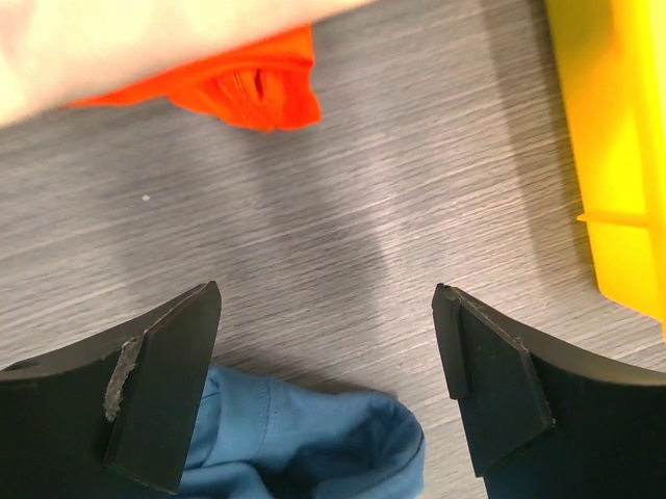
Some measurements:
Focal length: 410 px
Input: depth of the yellow bin at 614,155
Report lengths in centimetres.
Output: 16.4
Input: Can you tell how far the point at 648,365 is from the camera (centimetres)?
Output: 22.2
Input: Find the real distance, not the image one, between the point at 383,205 and the yellow bin at 614,155. Report lengths in centimetres.
Output: 9.6
Input: Which one is less deep in the scene, the point at 150,316 or the point at 383,205?
Output: point at 150,316
Input: I'd like the distance from the camera to the point at 6,182. Report lengths in centimetres.
Output: 16.1
Input: From the camera, how far is the point at 193,178 (centimetres)?
Output: 17.2
Input: Which is more close to camera, the point at 257,21 or the point at 306,438?
Output: point at 257,21
Input: What is the direct line distance between the point at 6,182 and the point at 150,316 (centimetres)?
Output: 10.6
